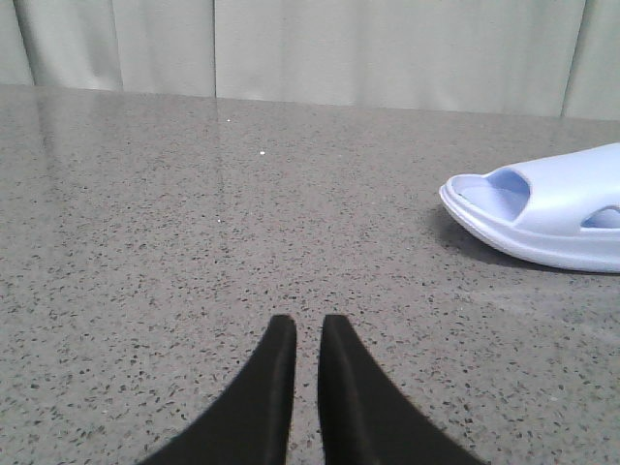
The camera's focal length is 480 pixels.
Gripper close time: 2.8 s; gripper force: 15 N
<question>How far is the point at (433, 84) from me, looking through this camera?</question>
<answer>About 599 millimeters.</answer>
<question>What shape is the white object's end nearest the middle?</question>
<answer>It has a rounded, curved end.</answer>
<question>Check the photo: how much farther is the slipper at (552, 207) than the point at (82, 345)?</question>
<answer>The slipper at (552, 207) is farther by 62 millimeters.</answer>
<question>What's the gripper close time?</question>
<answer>2.8 s</answer>
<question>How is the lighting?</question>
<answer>Soft and fairly even</answer>
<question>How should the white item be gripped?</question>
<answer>Gently, by its raised band</answer>
